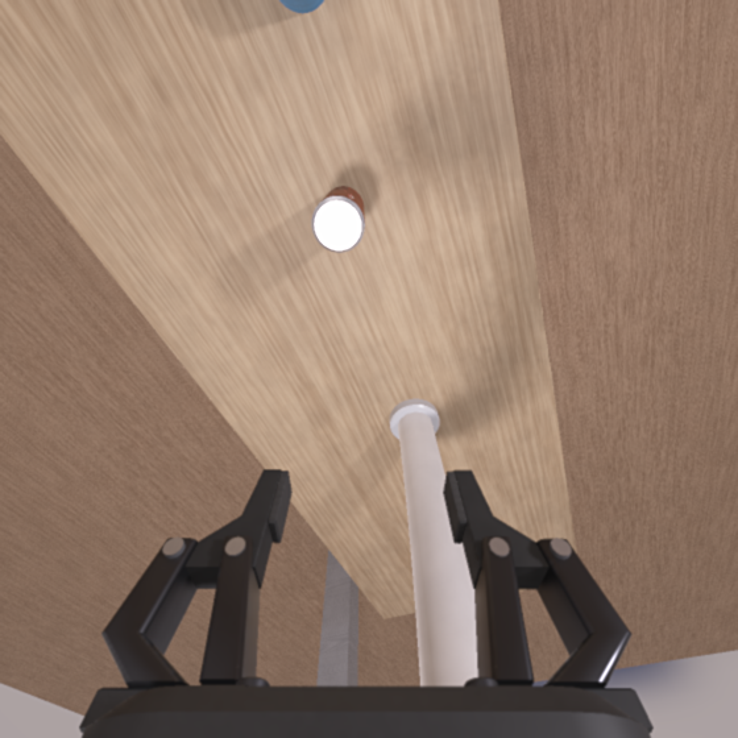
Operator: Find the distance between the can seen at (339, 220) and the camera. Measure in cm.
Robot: 34.3
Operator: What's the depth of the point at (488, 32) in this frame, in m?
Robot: 0.372
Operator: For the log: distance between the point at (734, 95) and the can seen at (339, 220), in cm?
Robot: 141.6
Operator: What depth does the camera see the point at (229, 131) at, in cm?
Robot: 41.4
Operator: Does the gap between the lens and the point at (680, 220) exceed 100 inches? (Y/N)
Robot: N
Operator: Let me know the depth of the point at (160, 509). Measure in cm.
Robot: 191.7
